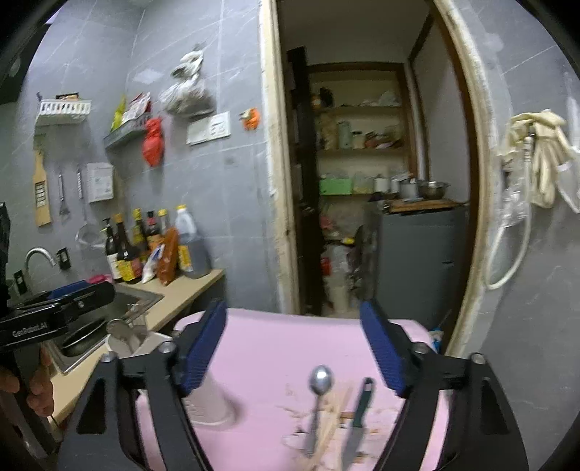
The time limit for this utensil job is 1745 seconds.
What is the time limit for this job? The time limit for this job is 1745 seconds.
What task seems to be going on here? The grippers seem to be handling or sorting kitchen utensils on the pink surface.
I want to know how far the surface at 288,82 is from the camera. Measure in cm. 66.3
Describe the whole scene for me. This is a narrow kitchen with grey walls, a sink and bottles on a counter to the left, and an open doorway leading to shelves of kitchen items at the back. A pink surface in the foreground holds several utensils and a white container. Dark gripper fingers reach in from the bottom, and part of another black device with a hand near it shows at the left edge.
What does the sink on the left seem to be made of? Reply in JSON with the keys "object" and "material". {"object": "sink", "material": "metal"}
